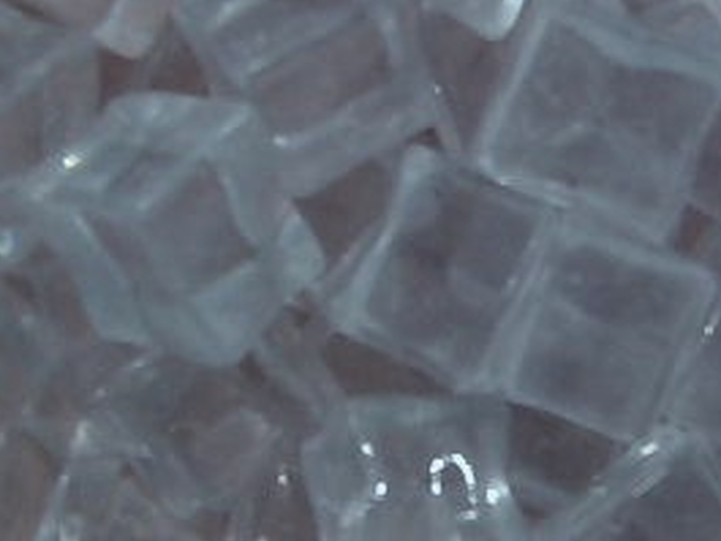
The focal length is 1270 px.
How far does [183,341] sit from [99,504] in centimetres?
2.4

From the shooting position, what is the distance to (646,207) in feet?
0.47

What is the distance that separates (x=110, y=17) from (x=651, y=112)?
6.2 centimetres

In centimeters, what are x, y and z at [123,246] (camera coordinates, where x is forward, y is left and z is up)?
(14.3, 2.6, 0.3)

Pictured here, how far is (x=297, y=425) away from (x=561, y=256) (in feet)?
0.13

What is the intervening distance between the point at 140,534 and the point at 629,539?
0.196ft

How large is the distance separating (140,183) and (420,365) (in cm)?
4.0

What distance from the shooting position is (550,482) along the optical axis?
0.15 m

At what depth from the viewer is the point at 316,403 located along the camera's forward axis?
0.16m

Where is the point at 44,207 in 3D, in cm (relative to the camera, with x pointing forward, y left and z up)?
(14.2, 3.4, 0.7)

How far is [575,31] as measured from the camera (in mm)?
144

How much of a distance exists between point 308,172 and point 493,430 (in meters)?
0.04

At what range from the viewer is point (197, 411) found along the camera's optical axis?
0.15 meters

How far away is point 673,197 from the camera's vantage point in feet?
0.47

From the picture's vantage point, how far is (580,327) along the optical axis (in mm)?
147

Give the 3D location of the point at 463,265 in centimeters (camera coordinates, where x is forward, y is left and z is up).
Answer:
(14.9, -1.2, 0.1)

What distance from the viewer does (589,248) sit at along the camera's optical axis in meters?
0.15

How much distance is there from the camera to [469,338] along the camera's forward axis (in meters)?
0.15
